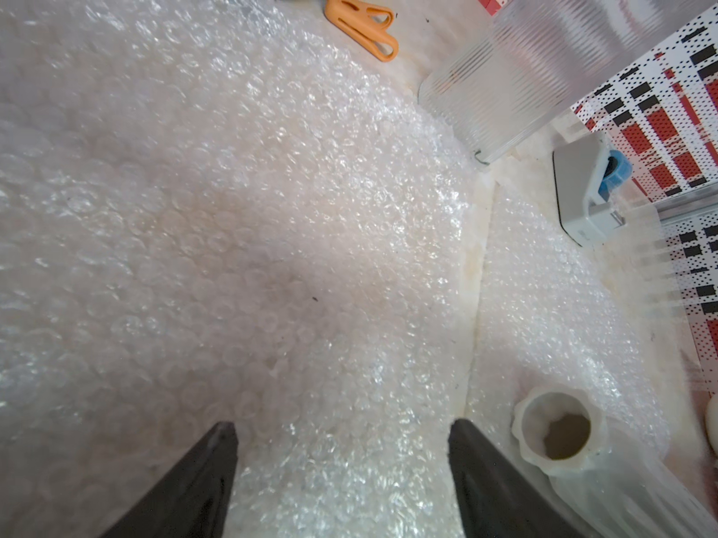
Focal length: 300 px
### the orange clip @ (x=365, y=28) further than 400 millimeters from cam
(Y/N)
N

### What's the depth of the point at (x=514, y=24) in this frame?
roughly 205 millimeters

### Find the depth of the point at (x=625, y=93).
roughly 519 millimeters

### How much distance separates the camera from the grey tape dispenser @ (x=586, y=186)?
roughly 345 millimeters

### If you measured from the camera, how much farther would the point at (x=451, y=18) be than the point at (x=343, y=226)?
roughly 164 millimeters

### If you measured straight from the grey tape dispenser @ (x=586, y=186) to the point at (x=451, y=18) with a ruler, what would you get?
roughly 226 millimeters

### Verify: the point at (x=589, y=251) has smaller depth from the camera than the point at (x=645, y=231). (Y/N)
Y

